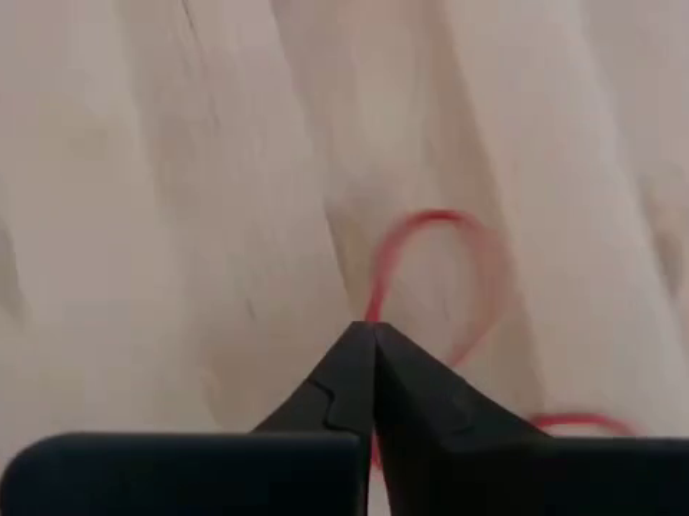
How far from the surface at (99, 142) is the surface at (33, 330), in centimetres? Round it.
Roughly 6cm.
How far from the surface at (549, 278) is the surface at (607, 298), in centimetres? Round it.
Roughly 2cm.
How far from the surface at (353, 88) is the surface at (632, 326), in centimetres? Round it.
Roughly 11cm.
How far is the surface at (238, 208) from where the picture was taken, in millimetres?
Roughly 133mm.
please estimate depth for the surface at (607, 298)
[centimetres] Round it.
Roughly 14cm.
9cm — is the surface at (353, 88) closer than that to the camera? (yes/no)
No.
